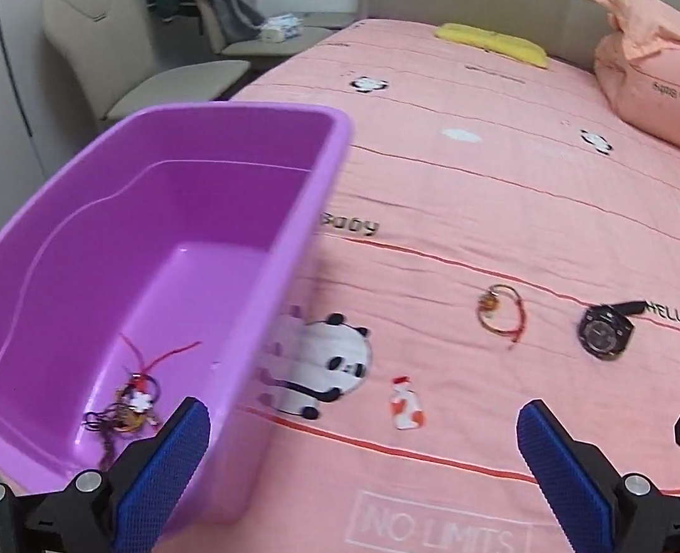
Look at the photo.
- Okay, the point at 537,177 versus the point at 135,384: which one's closer to the camera?
- The point at 135,384 is the nearer one.
- Compute the norm of the vector from the point at 537,177 to the point at 631,256. Give it in inches.
- Roughly 9 inches in a straight line.
- I want to know how far the point at 440,521 is from the point at 99,375. Give it in inches.
- About 14 inches, straight-line.
- Depth of the point at 440,521 from the viewer, in inches?
- Depth: 10 inches.
- Measure the point at 135,384 to the point at 61,393, straight line. Give it in inches.
- Roughly 3 inches in a straight line.
- How much extra distance from the camera does the point at 344,35 have compared with the point at 61,393, in inches?
- The point at 344,35 sits 37 inches further back.
- What's the range from the camera to the point at 631,256, in inches?
- I'd say 19 inches.
